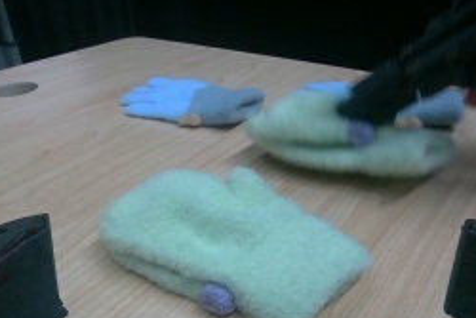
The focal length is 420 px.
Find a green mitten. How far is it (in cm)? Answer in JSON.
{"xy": [214, 237], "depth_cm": 18.7}
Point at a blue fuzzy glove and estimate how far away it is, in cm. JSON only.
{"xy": [189, 101], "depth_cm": 35.3}
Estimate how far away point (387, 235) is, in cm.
21.2
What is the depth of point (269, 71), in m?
0.457
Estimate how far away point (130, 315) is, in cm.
17.2
